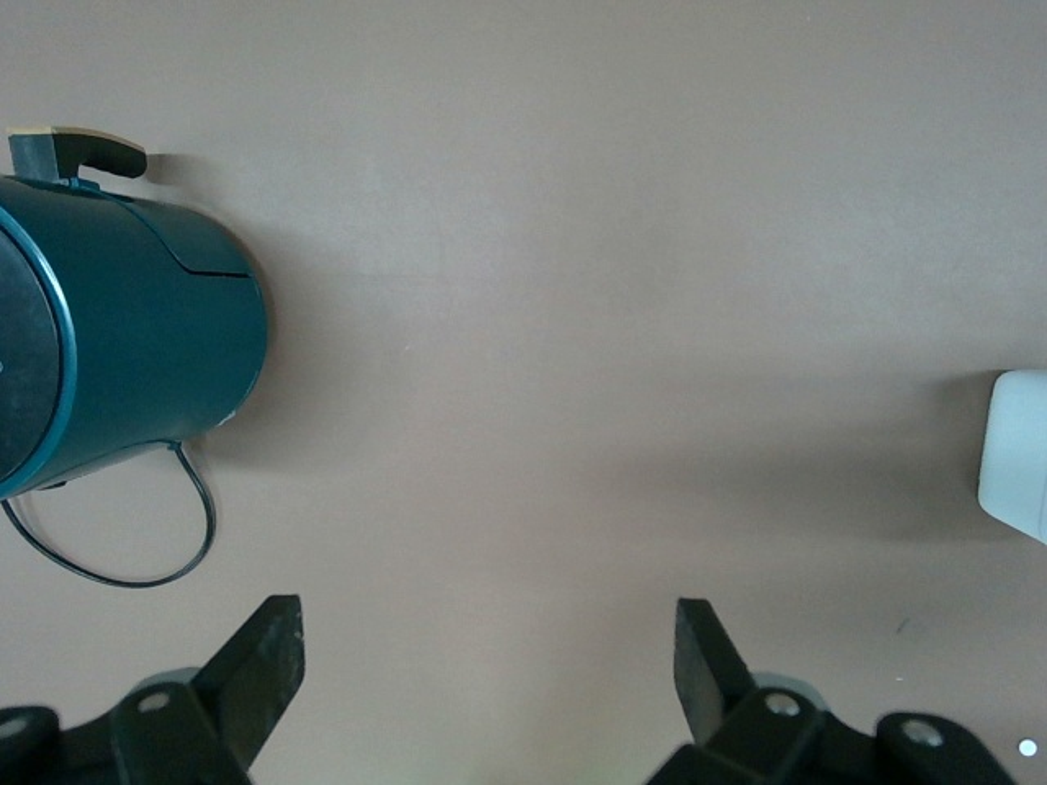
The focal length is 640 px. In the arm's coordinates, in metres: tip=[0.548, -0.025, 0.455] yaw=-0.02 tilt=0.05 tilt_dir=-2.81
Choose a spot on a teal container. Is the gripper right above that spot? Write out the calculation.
Teal container: at (133, 311)
Where the gripper would land: (542, 412)
Offset right in the picture: about -0.276 m
Offset up in the picture: about 0.098 m
Picture right, in the arm's axes = (cos(yaw), sin(yaw)) = (cos(-0.02), sin(-0.02)) = (1.000, -0.020)
Picture up, in the arm's axes = (-sin(yaw), cos(yaw)) = (0.020, 1.000)
Move = offset right * picture right + offset up * picture up = -0.276 * (1.000, -0.020) + 0.098 * (0.020, 1.000) = (-0.274, 0.104) m
Target = tip + move = (0.548, -0.025) + (-0.274, 0.104) = (0.274, 0.079) m
Length of the move = sqrt((-0.274)^2 + 0.104^2) = 0.293 m
Lined up (within 0.02 m)? 0.293 >= 0.02, so no
